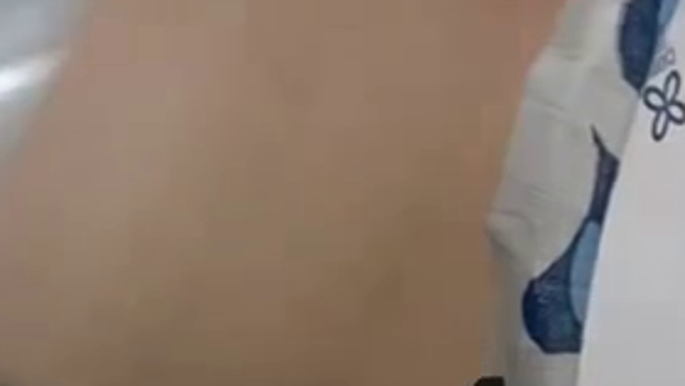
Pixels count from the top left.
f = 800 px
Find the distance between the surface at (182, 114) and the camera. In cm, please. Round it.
22 centimetres.
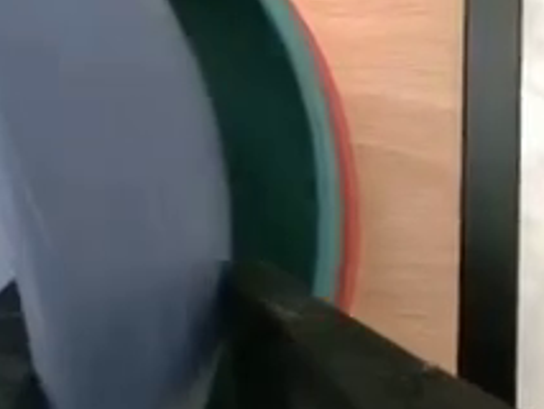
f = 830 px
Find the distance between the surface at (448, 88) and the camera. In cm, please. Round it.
22 centimetres.
